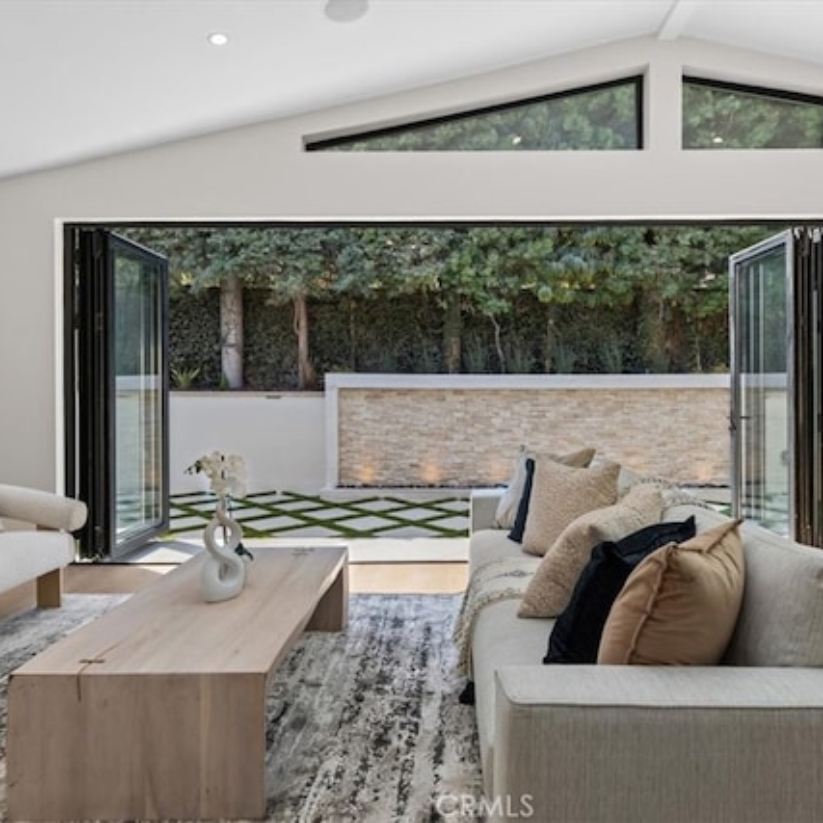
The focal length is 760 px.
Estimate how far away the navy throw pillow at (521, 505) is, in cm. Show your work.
Edge pixels: (532, 457), (513, 542)
Physical span ≈ 39.5 cm
Span in pixels = √((532 - 513)² + (542 - 457)²) = 87 px
Distance = focal length · physical span / span in pixels = 760 · 39.5 / 87 = 345.1 cm
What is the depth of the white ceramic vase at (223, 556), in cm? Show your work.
Edge pixels: (226, 495), (220, 602)
Physical span ≈ 37.7 cm
Span in pixels = √((226 - 220)² + (602 - 495)²) = 107 px
Distance = focal length · physical span / span in pixels = 760 · 37.7 / 107 = 267.8 cm
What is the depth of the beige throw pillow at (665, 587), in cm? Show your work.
Edge pixels: (611, 605), (742, 605)
Physical span ≈ 25.8 cm
Span in pixels = 742 - 611 = 131 px
Distance = focal length · physical span / span in pixels = 760 · 25.8 / 131 = 149.7 cm
